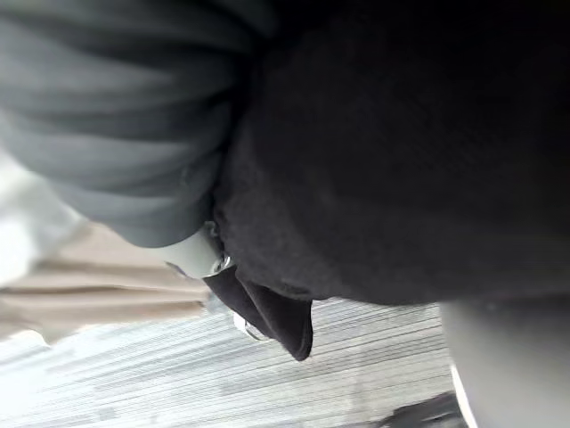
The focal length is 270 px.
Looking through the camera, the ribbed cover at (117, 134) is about fifty-four millimetres away.
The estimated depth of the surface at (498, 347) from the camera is seventy-five millimetres.
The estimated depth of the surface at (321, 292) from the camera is eighty-two millimetres.
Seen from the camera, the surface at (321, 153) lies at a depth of seventy-five millimetres.
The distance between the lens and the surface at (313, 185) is seventy-nine millimetres.
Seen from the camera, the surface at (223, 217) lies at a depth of eighty-six millimetres.
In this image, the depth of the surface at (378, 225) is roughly seventy-six millimetres.
